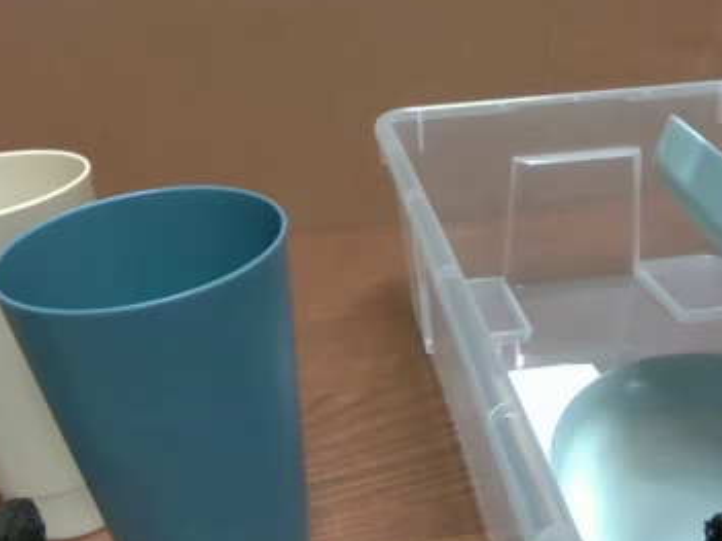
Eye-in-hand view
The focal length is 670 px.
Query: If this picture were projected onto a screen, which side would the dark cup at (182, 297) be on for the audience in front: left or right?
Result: left
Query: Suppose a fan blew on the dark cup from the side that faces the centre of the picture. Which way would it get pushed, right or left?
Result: left
